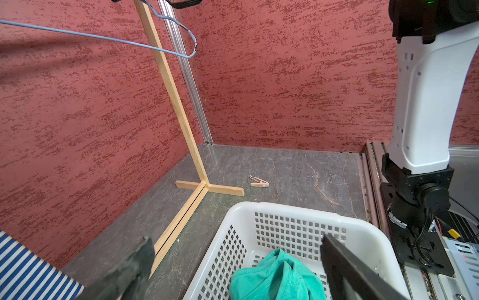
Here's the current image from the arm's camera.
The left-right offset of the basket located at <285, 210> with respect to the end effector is 0.091 metres to the right.
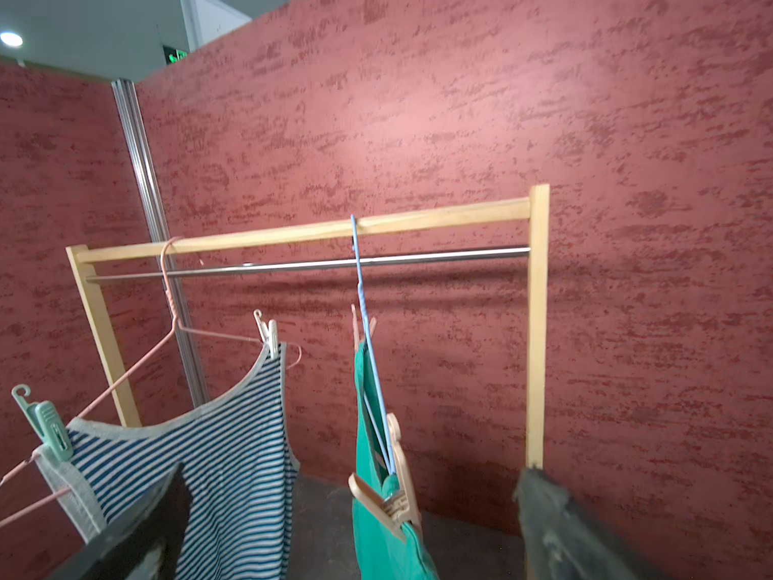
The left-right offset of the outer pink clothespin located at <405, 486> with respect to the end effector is 0.029 metres to the right.
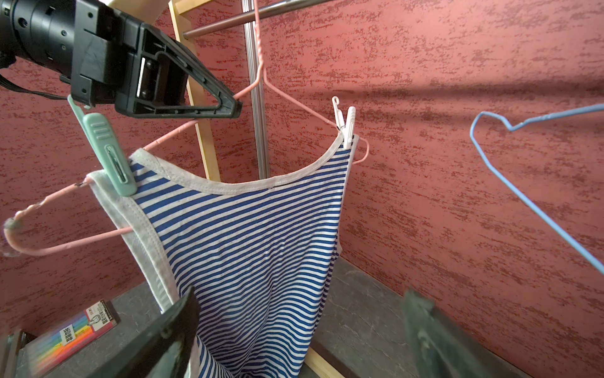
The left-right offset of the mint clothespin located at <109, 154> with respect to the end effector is 0.146 metres to the left.
